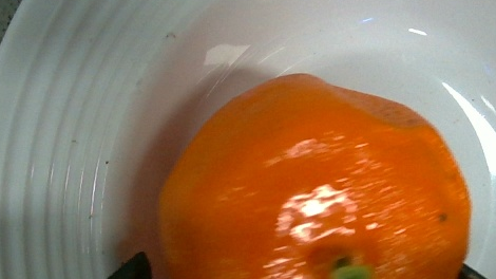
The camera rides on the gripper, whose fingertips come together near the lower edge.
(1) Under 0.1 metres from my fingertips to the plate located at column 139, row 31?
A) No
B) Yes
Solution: B
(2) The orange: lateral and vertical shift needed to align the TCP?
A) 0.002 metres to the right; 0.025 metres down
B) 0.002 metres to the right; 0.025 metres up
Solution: B
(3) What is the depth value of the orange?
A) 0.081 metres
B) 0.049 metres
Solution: A
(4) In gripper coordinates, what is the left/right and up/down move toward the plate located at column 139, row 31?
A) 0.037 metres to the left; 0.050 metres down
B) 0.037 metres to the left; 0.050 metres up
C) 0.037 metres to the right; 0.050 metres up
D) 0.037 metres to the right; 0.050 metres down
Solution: B
